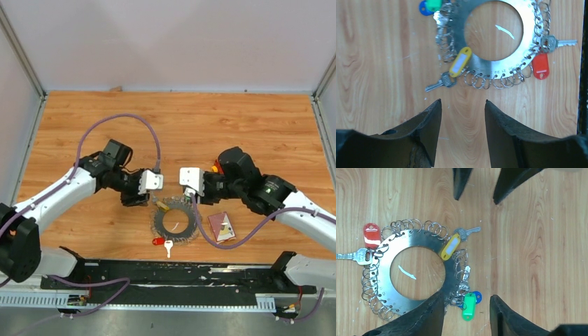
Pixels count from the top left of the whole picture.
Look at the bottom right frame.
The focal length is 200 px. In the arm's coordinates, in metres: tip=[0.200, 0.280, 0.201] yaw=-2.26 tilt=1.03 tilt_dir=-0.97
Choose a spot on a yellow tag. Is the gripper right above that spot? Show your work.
Yellow tag: pixel (449, 246)
Going straight down, the gripper lands at: (424, 294)
Error right in the picture ≈ 0.037 m
Error up in the picture ≈ 0.077 m
Picture right, in the arm's axes = (cos(yaw), sin(yaw)) = (cos(-2.26), sin(-2.26)) = (-0.636, -0.772)
Picture up, in the arm's axes = (-sin(yaw), cos(yaw)) = (0.772, -0.636)
Move = error right × picture right + error up × picture up = 0.037 × (-0.636, -0.772) + 0.077 × (0.772, -0.636) = (0.036, -0.078) m
Goal = tip + move = (0.200, 0.280) + (0.036, -0.078) = (0.236, 0.202) m
Distance to move = √(0.036² + (-0.078)²) = 0.086 m
Lined up (within 0.02 m)? 0.086 ≥ 0.02, so no
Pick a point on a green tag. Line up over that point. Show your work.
Green tag: pixel (469, 306)
Going straight down, the gripper lands at: (424, 294)
Error right in the picture ≈ 0.075 m
Error up in the picture ≈ -0.021 m
Picture right, in the arm's axes = (cos(yaw), sin(yaw)) = (cos(-2.26), sin(-2.26)) = (-0.636, -0.772)
Picture up, in the arm's axes = (-sin(yaw), cos(yaw)) = (0.772, -0.636)
Move = error right × picture right + error up × picture up = 0.075 × (-0.636, -0.772) + (-0.021) × (0.772, -0.636) = (-0.064, -0.045) m
Goal = tip + move = (0.200, 0.280) + (-0.064, -0.045) = (0.136, 0.235) m
Distance to move = √((-0.064)² + (-0.045)²) = 0.078 m
Lined up before moving (within 0.02 m)? 0.078 ≥ 0.02, so no
